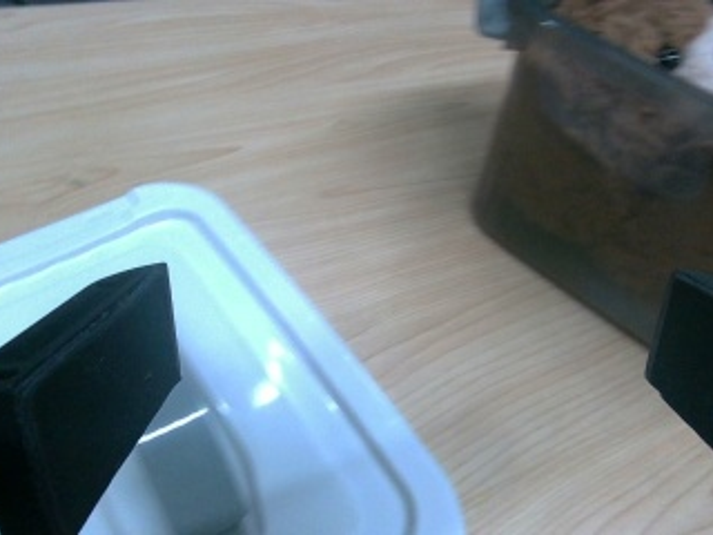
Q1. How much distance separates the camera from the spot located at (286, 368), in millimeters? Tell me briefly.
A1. Its depth is about 223 mm.

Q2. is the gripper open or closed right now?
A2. Open, fingers wide apart

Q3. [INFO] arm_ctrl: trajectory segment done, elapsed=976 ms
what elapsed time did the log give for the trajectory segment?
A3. The log gives an elapsed time of 976 ms.

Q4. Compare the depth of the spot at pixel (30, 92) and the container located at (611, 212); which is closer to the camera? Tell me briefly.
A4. The container located at (611, 212) is the nearer one.

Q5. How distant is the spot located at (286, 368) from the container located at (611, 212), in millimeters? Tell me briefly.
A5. It comes to 166 mm.

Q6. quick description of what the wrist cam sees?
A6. Two dark gripper fingers frame a light wood-grain surface with a white plastic tray or lid-like piece at lower left and a dark see-through bin holding fuzzy brown and pale items at upper right.

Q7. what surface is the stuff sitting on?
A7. A light wood-grain surface

